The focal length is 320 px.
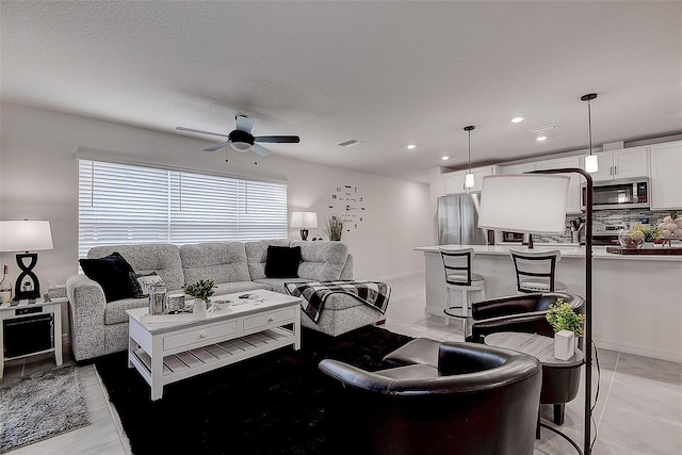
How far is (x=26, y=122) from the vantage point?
3.24 m

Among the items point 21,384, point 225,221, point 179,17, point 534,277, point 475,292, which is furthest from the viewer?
point 225,221

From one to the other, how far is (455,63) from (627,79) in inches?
63.3

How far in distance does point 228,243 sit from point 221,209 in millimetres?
652

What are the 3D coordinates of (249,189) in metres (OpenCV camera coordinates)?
(-1.47, -0.62, 5.09)

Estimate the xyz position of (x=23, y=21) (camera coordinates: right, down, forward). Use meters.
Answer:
(-1.97, -1.28, 1.96)

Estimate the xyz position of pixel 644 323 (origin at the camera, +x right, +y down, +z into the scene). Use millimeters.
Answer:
(2784, 881, 2893)

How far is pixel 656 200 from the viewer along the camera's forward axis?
14.3ft

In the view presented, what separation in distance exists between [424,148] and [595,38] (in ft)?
9.55

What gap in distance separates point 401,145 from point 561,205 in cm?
358

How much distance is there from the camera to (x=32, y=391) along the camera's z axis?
2271mm

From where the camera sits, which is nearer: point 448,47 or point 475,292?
point 448,47

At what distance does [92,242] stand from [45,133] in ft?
4.05

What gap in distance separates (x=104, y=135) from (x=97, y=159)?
317 mm

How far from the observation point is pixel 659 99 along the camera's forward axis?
10.5 ft

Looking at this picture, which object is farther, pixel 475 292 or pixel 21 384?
pixel 475 292

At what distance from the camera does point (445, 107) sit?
11.0 feet

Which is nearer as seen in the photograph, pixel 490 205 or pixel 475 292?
pixel 490 205

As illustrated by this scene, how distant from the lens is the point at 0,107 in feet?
10.3

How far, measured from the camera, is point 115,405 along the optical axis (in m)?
2.09

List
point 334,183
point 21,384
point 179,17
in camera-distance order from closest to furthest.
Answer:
point 179,17 → point 21,384 → point 334,183

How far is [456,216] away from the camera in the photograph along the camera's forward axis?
6004 mm

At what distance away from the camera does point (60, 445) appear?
1.72m
